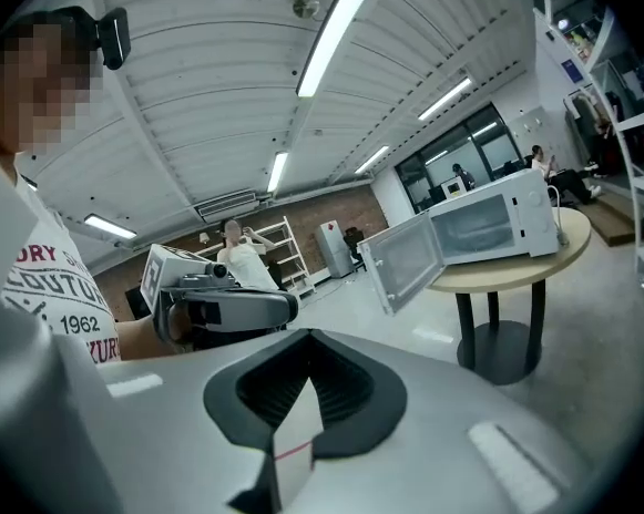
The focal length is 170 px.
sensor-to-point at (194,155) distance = 1.9 m
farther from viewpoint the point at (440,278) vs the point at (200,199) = the point at (200,199)
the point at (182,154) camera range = 1.8 m
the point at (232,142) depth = 2.1 m
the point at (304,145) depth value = 3.0 m
